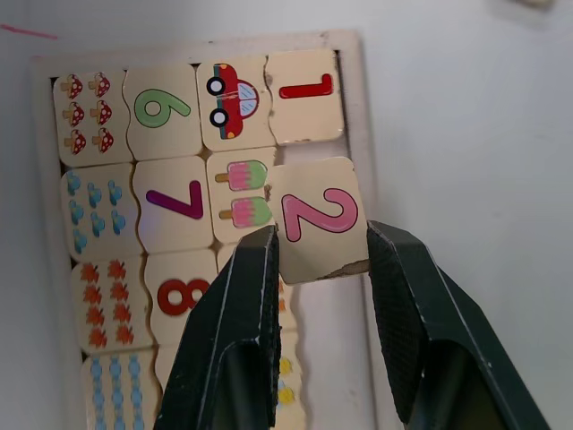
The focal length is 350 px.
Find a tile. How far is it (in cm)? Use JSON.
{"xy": [159, 94], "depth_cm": 13.6}
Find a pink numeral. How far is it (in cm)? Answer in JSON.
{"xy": [295, 210], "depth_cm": 10.1}
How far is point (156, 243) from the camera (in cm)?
13.7
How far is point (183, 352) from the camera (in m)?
0.060
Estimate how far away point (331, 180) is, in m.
0.103
